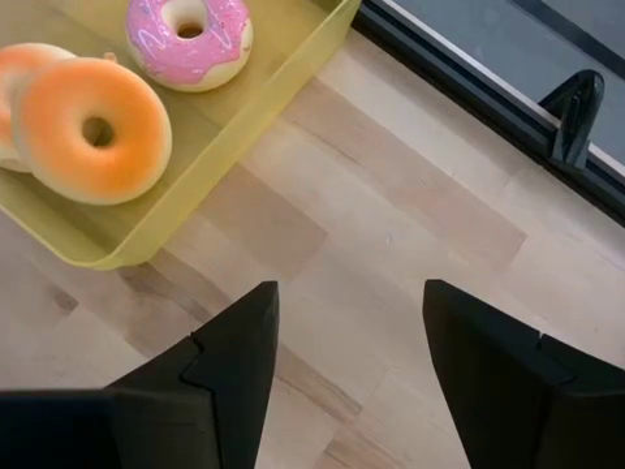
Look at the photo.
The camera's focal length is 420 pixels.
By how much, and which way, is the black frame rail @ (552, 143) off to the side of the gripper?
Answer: 15.5 cm right
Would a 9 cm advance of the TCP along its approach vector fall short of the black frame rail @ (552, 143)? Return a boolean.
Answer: True
